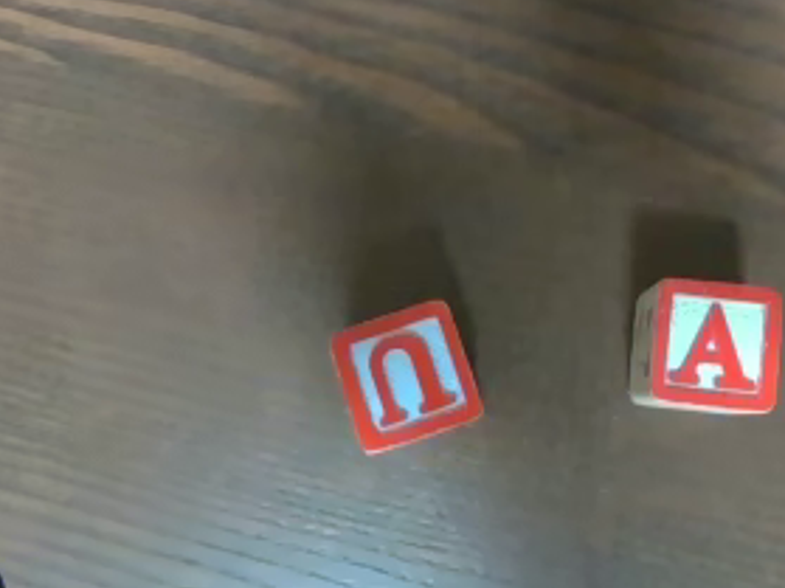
(1) Tell me if the block at x=398, y=353 would slide into a 50 millimetres opening without touching the sides. Write 1 for yes and 0 for no.
Solution: 1
(2) How far is the block at x=398, y=353 from me, looking through this camera?
Solution: 219 millimetres.
